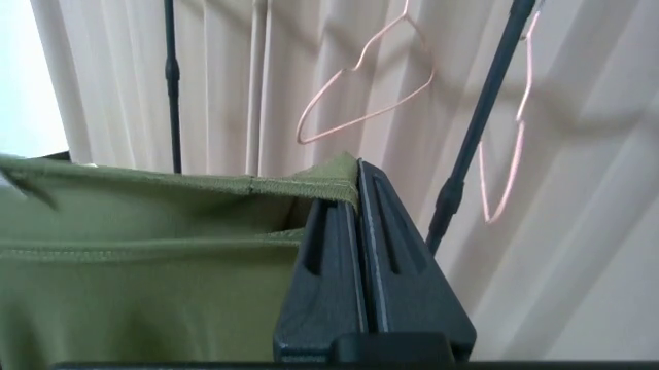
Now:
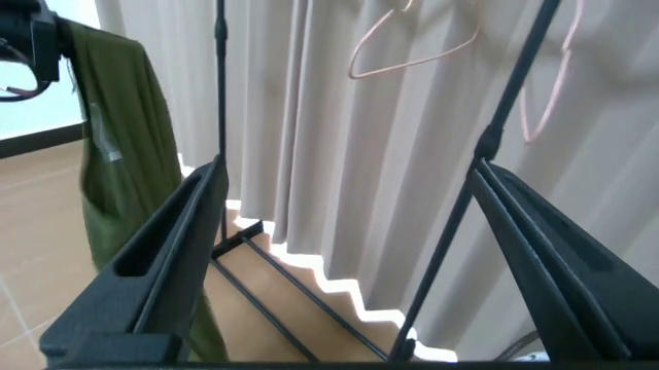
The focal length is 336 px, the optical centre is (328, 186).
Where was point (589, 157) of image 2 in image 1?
[550, 200]
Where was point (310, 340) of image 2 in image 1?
out of view
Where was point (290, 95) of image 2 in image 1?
[251, 134]
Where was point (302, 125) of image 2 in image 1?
[263, 166]
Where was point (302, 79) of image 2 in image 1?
[261, 120]
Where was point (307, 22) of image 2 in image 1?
[263, 63]
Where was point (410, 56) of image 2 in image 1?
[370, 100]
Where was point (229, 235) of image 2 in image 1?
hidden
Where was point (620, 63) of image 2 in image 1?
[571, 110]
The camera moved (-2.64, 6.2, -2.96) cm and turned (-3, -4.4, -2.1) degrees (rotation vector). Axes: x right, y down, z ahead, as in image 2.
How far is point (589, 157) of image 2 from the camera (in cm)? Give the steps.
In image 1: (550, 200)
Lens distortion: small
Corrected for the turn = (550, 200) rotated by (3, 4.4, 2.1) degrees = (588, 192)
Disparity in y = 192 − 157 = 35 px
Pixels from centre = 192 − 186 = 6 px
Depth = (focal length × move down − pixels from centre × move ahead) / disparity = (336 × 6.2 − 6 × (-2.96)) / 35 = (2083.2 − (-17.76)) / 35 = 2100.96 / 35 = 60.0 cm
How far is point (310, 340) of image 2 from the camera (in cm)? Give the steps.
In image 1: out of view, so can't triangulate
Estimated depth ≈ 99.0 cm
